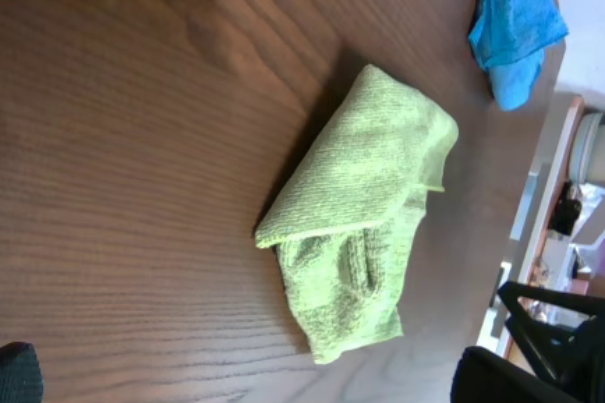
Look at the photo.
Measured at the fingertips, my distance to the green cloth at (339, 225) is 19.3 cm.
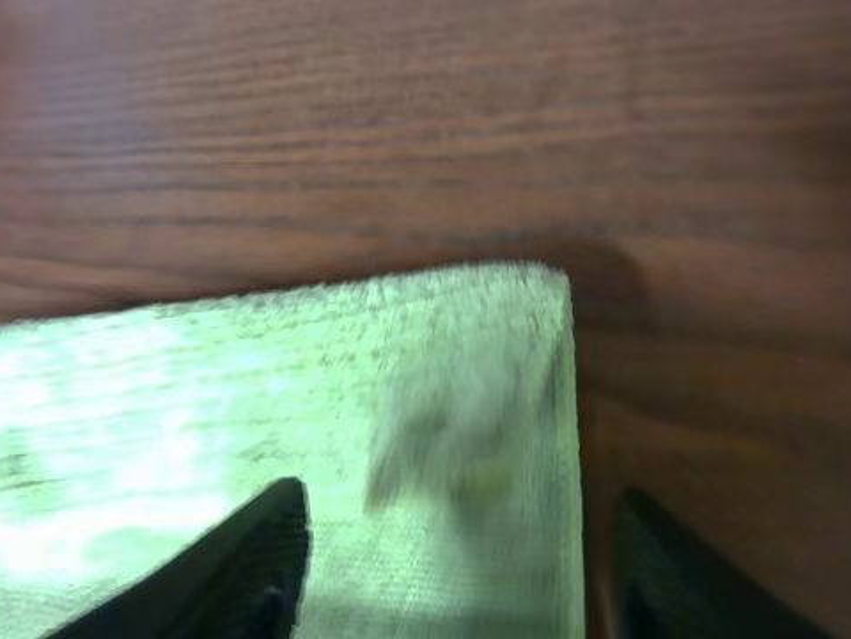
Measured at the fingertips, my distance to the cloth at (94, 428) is 13.1 cm.
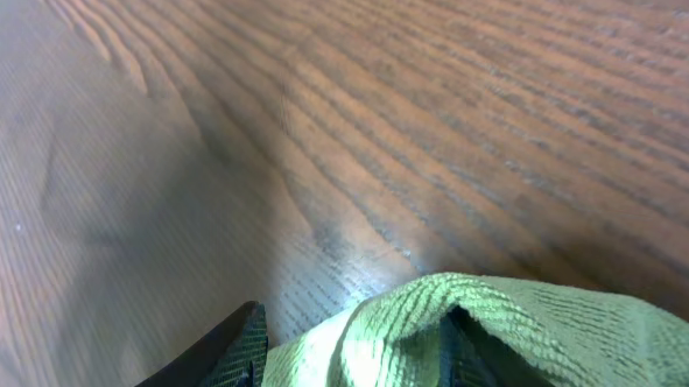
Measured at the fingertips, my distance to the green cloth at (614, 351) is 6.6 cm.
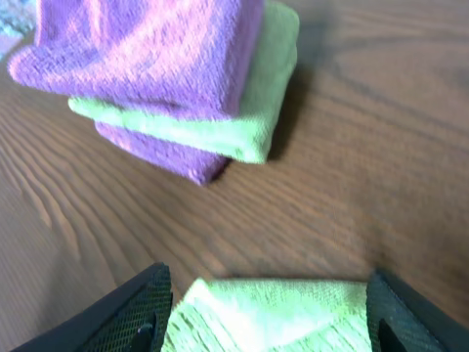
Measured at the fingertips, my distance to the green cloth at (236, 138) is 13.3 cm.
